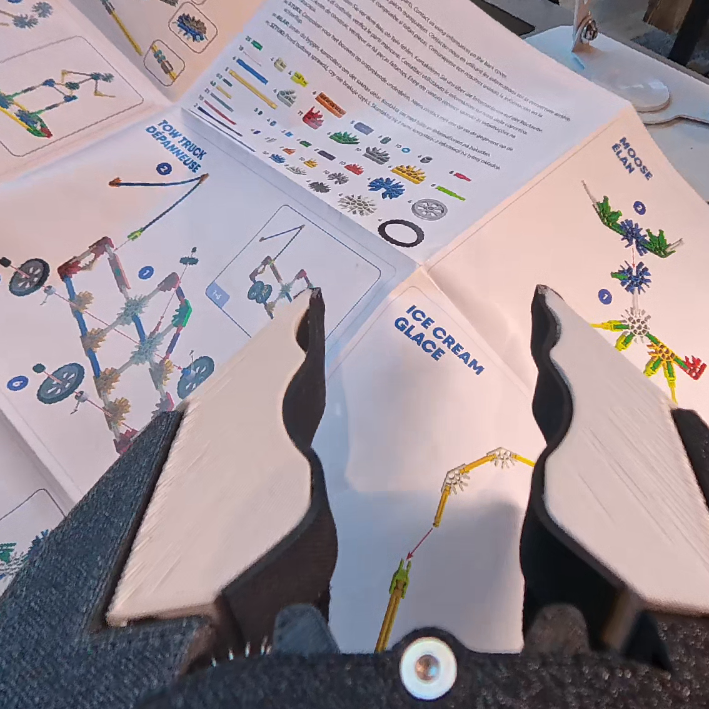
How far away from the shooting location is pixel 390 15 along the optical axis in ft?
0.89

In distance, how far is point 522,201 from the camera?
0.709 ft

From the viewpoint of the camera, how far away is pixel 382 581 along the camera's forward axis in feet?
0.51

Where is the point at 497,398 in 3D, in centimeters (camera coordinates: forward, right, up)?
(17.7, 5.4, -1.6)

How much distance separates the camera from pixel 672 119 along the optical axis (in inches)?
13.35

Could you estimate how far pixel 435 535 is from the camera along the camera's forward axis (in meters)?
0.16

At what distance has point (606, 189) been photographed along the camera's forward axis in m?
0.22

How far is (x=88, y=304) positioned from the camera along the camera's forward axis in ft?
0.82

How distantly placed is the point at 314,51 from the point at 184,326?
0.547 ft

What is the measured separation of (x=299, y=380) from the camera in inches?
4.04

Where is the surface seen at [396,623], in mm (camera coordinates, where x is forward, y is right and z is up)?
(150, 14, -79)

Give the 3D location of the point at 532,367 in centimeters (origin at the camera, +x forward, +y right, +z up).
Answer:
(18.5, 7.0, -0.5)

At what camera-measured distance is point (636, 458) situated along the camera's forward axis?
7.5 centimetres
